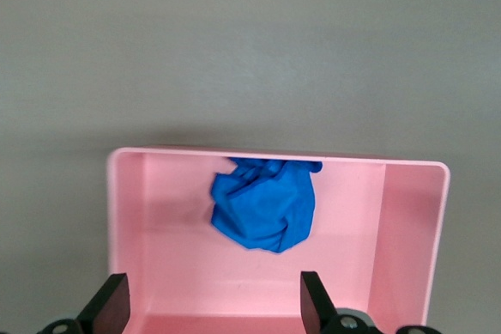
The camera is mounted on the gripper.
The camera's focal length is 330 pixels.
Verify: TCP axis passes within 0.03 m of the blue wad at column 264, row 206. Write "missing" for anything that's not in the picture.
Nope
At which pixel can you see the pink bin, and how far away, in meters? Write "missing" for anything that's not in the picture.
column 406, row 236, 0.378 m
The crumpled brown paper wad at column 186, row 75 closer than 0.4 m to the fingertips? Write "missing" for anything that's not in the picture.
missing
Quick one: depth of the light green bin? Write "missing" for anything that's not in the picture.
missing
